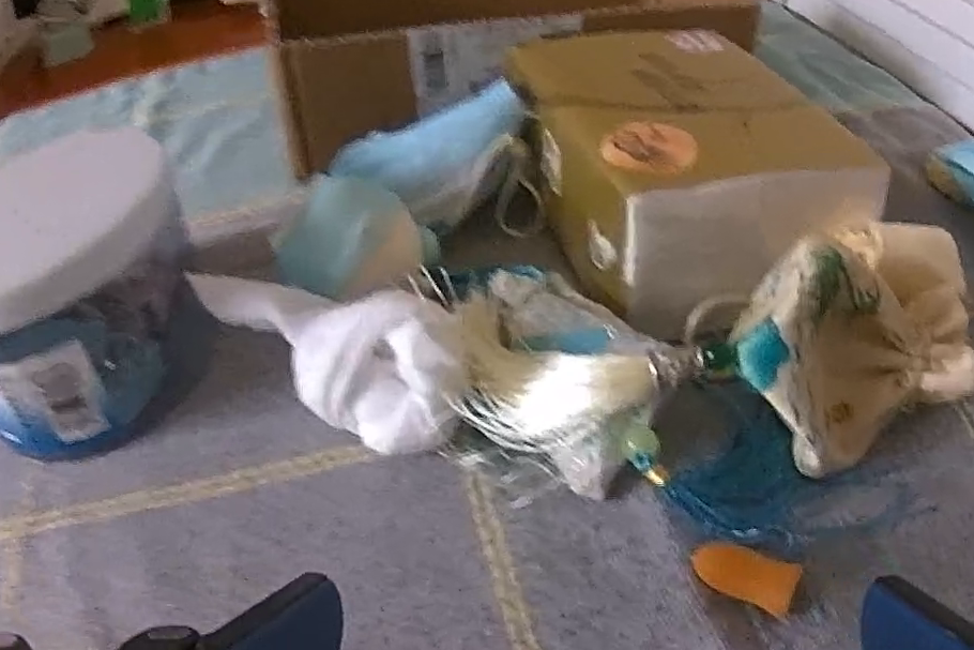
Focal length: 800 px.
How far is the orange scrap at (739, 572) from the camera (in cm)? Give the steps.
True span ≈ 2.9 cm
Edge pixels: (691, 555), (797, 593)
Span in pixels = √((797 - 691)² + (593 - 555)²) = 113 px
Distance = focal length × true span / span in pixels = 800 × 2.9 / 113 = 20.5 cm
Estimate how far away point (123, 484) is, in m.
0.213
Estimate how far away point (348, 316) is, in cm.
21.3
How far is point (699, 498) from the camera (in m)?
0.208
